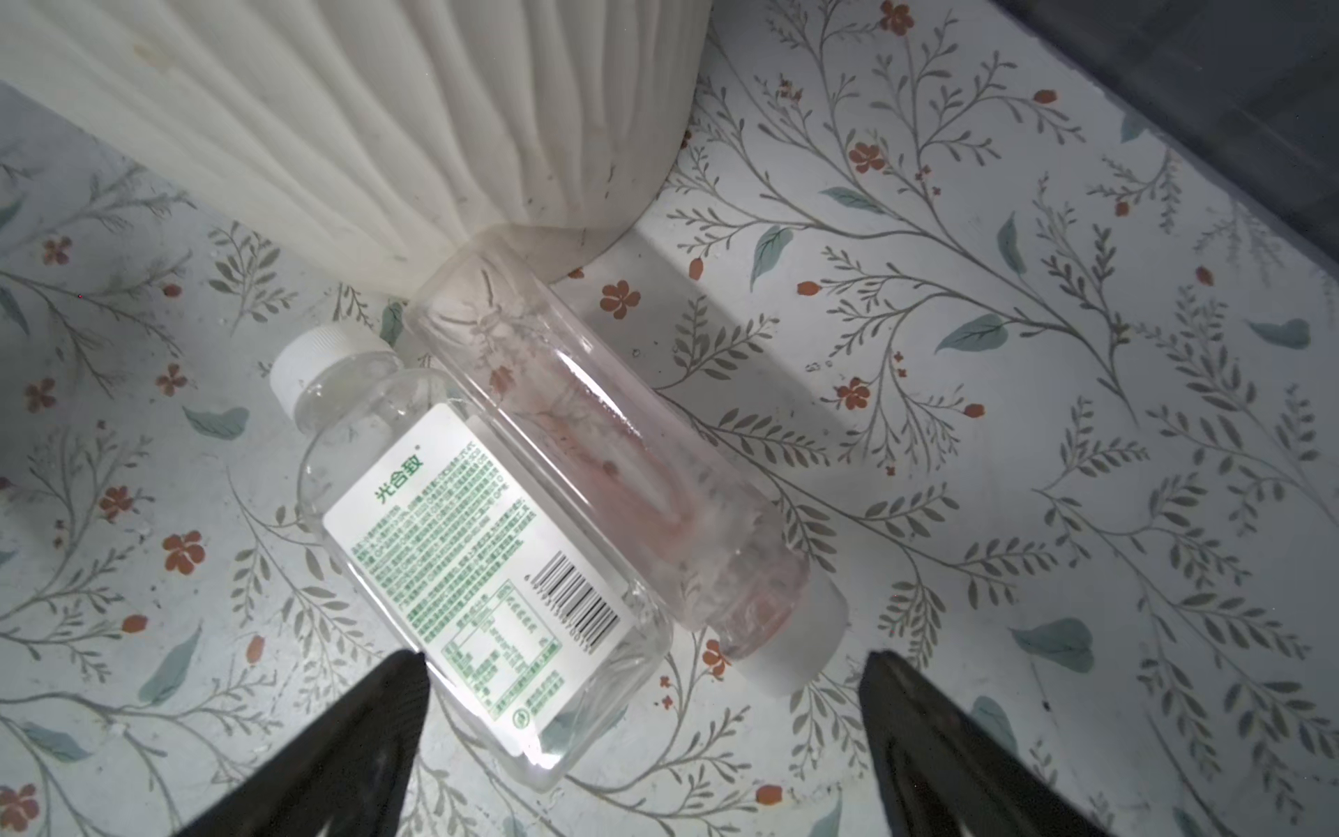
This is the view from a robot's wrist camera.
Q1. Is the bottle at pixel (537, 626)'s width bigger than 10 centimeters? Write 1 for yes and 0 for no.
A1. 0

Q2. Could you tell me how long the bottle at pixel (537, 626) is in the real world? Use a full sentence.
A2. The object referred to as the bottle at pixel (537, 626) is roughly 16.0 centimeters long.

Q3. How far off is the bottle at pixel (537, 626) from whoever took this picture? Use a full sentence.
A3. In this image, the depth of the bottle at pixel (537, 626) is roughly 14.3 centimeters.

